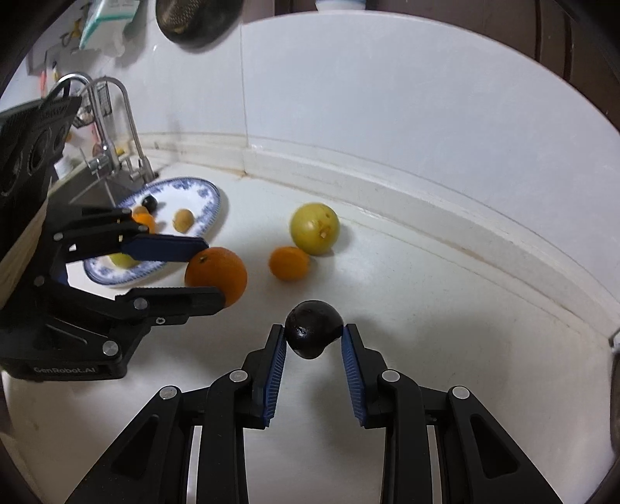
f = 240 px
1. Suppose the robot spins its wrist half a turn around the camera's viewing axis. Would the yellow-green fruit @ (315, 226) then appear right or left of the small orange @ (216, 266)?
left
2. If the small orange @ (216, 266) slid steadily leftward across the picture while the small dark fruit @ (313, 324) stayed put, would their side-to-side gap shrink at first?
no
